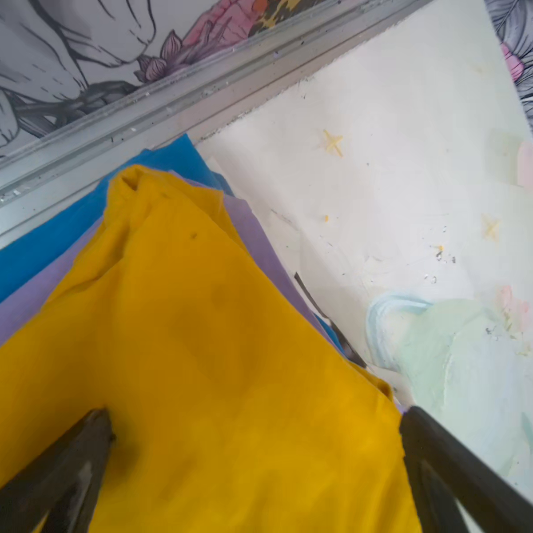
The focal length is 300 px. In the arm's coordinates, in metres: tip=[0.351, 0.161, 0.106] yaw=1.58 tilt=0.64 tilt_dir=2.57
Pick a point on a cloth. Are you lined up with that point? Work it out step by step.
Cloth: pixel (257, 441)
Going straight down, the gripper lands at: (236, 406)
Gap right in the image ≈ 0.010 m
Gap up in the image ≈ -0.014 m
Image right, in the arm's axes = (cos(yaw), sin(yaw)) = (cos(1.58), sin(1.58)) = (-0.009, 1.000)
Image up, in the arm's axes = (-sin(yaw), cos(yaw)) = (-1.000, -0.009)
Move = gap right × image right + gap up × image up = 0.010 × (-0.009, 1.000) + (-0.014) × (-1.000, -0.009) = (0.014, 0.010) m
Goal = tip + move = (0.351, 0.161) + (0.014, 0.010) = (0.365, 0.171) m
Length of the move = √(0.014² + 0.010²) = 0.017 m
Lined up (within 0.02 m)? 0.017 < 0.02, so yes
